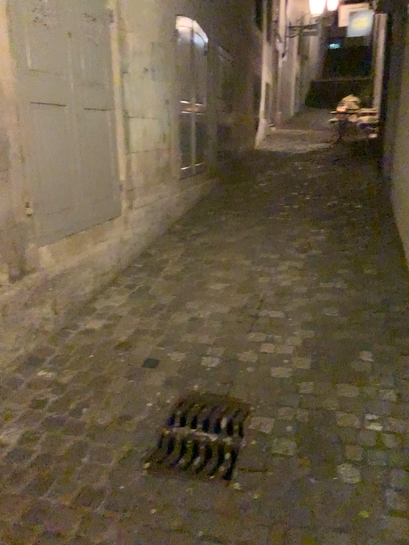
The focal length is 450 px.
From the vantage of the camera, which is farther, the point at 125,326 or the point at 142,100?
the point at 142,100

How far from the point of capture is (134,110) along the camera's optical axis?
12.5ft

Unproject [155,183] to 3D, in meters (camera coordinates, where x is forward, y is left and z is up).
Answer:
(4.45, 0.47, 0.82)

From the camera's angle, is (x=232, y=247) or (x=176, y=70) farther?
(x=176, y=70)

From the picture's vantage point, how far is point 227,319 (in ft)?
9.69

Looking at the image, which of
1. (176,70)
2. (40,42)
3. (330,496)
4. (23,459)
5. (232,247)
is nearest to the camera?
(330,496)

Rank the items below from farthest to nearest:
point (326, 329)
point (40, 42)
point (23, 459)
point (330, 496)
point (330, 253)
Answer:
1. point (330, 253)
2. point (326, 329)
3. point (40, 42)
4. point (23, 459)
5. point (330, 496)

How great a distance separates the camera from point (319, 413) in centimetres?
207

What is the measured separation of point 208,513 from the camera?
1602mm

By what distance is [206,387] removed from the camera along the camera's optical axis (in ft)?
7.60

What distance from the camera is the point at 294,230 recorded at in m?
4.61

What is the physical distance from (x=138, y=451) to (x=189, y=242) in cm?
260

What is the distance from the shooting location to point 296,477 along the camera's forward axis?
1729 millimetres

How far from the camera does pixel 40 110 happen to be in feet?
8.25

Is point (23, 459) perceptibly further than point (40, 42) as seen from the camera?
No

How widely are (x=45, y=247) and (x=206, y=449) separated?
150cm

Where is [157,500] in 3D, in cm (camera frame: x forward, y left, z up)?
(167, 17, -86)

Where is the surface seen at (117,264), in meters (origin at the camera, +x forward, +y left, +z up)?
(3.67, 0.70, 0.02)

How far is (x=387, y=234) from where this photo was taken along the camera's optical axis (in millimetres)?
4316

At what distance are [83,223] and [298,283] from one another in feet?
5.35

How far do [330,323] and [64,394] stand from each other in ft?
5.31

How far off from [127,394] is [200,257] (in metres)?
1.89

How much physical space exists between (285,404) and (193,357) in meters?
0.62
